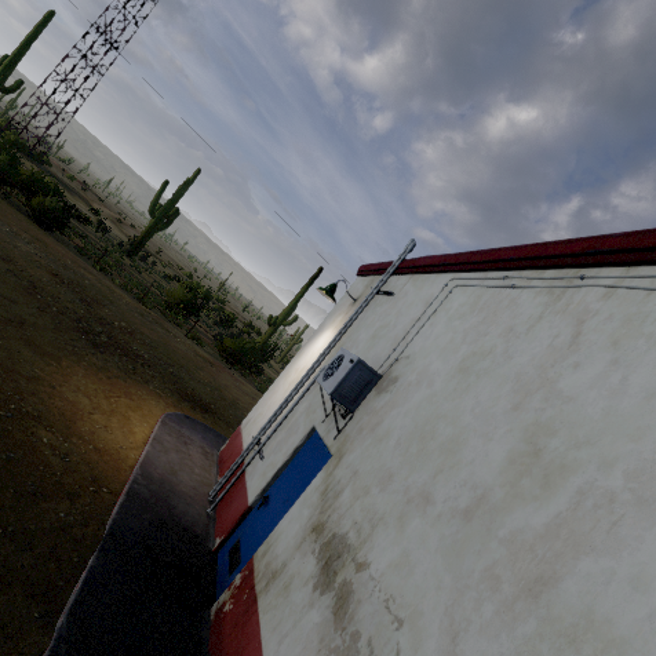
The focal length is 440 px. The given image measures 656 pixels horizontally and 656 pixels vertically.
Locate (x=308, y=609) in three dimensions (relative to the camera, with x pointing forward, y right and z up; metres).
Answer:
(3.28, -0.16, -2.24)

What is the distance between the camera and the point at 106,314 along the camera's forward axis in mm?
13189

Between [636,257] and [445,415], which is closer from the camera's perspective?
[636,257]

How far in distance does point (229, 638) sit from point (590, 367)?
12.8 ft

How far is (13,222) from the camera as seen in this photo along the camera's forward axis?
16951 millimetres

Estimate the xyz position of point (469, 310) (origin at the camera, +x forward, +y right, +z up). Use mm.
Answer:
(4508, 1449, 154)

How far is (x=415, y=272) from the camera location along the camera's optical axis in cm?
652

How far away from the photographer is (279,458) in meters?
6.07

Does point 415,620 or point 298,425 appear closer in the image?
point 415,620

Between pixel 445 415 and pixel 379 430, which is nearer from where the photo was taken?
pixel 445 415

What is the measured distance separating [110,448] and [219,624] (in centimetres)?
336

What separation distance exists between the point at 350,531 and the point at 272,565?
1.20 metres

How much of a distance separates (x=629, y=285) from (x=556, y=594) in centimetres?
203

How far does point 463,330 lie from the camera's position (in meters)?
4.33

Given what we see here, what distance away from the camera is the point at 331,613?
3037mm

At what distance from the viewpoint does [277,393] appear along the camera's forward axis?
27.9 ft

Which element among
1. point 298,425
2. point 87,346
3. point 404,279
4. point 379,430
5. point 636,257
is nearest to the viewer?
point 636,257

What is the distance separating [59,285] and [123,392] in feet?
18.1

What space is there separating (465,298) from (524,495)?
268 centimetres

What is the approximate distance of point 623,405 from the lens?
233 cm

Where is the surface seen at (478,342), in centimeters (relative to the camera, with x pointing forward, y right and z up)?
(395, 137, -15)

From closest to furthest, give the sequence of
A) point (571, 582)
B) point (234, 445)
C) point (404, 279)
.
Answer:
point (571, 582) → point (404, 279) → point (234, 445)

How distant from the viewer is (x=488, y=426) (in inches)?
121
